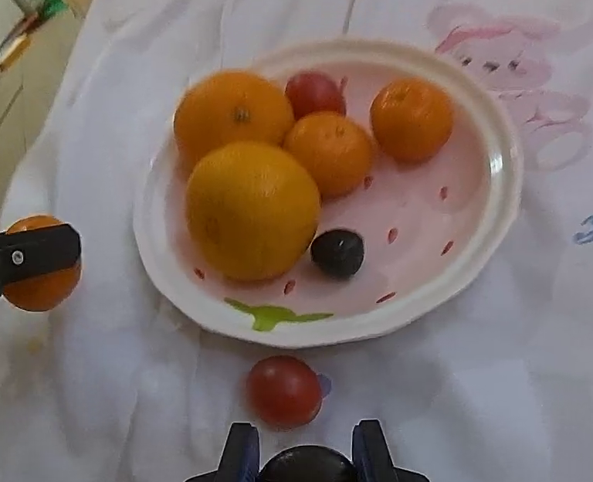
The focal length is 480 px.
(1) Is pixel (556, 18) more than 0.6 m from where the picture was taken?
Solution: no
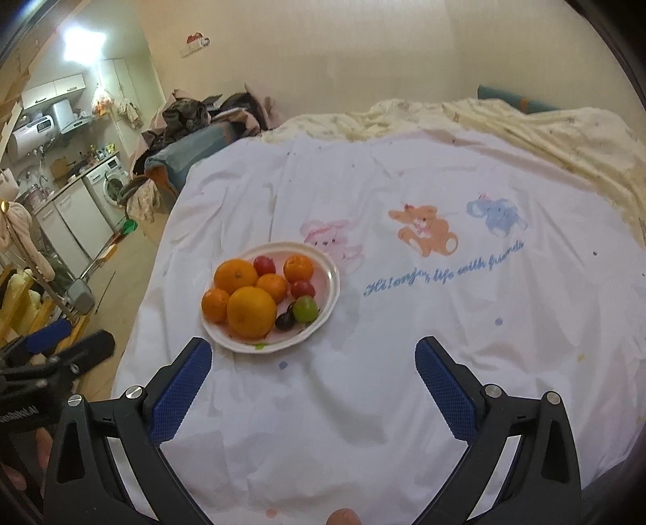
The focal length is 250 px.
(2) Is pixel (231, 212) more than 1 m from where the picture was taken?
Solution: no
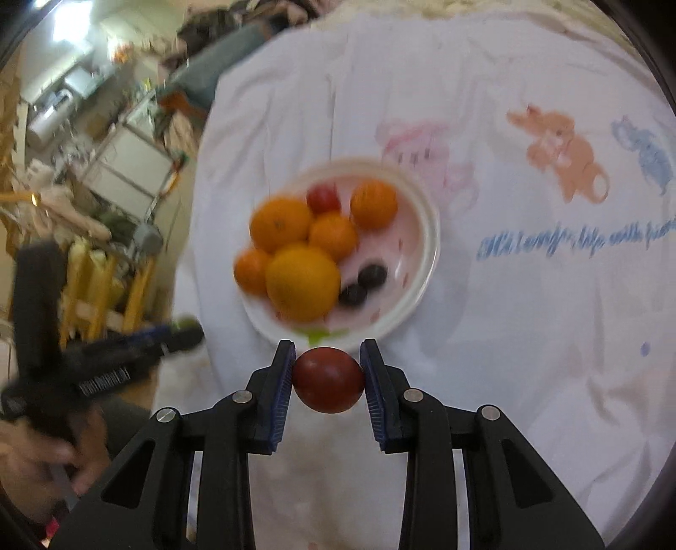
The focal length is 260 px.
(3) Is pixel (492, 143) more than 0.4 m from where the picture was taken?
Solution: no
